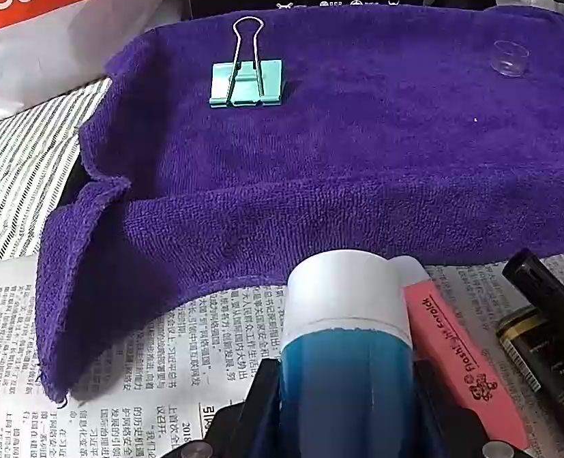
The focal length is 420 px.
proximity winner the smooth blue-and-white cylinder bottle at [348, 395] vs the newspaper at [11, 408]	smooth blue-and-white cylinder bottle
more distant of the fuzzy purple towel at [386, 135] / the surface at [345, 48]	surface at [345, 48]
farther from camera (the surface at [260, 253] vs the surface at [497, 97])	surface at [497, 97]
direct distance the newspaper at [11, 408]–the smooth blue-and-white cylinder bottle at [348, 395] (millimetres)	122
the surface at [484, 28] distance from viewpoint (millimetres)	268
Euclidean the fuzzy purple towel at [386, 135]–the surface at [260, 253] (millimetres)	102
